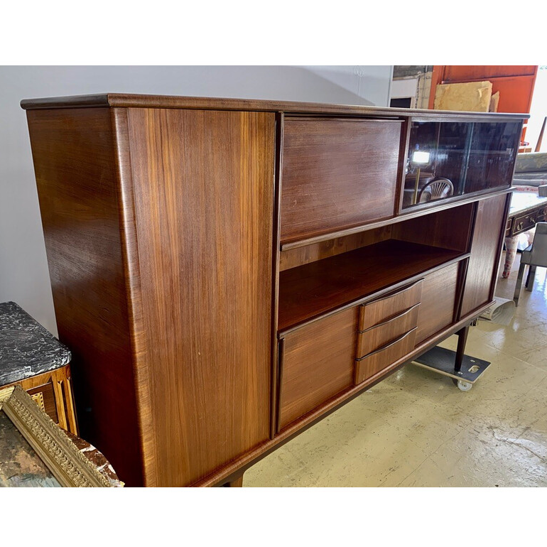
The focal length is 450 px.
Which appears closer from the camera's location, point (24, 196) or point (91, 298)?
point (91, 298)

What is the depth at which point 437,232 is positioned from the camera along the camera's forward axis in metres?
2.04

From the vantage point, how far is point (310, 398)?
4.46ft

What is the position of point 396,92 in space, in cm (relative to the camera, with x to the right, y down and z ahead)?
(195, -288, 715)

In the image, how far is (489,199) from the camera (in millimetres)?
1965

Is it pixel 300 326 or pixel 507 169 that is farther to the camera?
pixel 507 169

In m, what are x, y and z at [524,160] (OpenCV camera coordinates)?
(2.98, -1.35, 5.34)

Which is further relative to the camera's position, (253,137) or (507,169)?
(507,169)

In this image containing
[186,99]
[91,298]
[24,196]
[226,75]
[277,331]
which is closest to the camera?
[186,99]

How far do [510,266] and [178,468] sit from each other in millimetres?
3609

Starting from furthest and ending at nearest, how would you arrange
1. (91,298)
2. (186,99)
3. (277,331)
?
1. (277,331)
2. (91,298)
3. (186,99)

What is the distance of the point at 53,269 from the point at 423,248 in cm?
154

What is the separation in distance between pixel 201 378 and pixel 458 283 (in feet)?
4.68

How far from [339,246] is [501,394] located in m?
1.13

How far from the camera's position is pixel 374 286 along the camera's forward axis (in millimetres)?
1541

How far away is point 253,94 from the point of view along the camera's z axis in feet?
6.89

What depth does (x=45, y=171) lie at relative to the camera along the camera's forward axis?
1053 mm

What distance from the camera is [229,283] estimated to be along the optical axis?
100cm

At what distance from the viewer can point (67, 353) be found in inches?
42.5

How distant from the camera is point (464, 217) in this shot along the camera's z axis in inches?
76.5

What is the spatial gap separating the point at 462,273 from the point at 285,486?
3.83 ft

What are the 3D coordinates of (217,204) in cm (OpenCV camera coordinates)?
(-12, -14, 93)

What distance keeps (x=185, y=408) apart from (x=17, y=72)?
114cm
